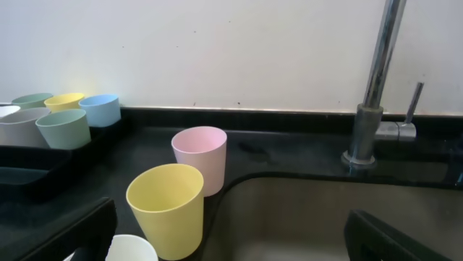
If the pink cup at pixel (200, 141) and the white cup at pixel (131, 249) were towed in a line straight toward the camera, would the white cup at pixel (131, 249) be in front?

yes

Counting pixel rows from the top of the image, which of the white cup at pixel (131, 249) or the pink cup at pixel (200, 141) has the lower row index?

the pink cup

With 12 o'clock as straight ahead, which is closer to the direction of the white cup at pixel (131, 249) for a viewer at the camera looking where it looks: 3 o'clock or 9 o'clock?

9 o'clock

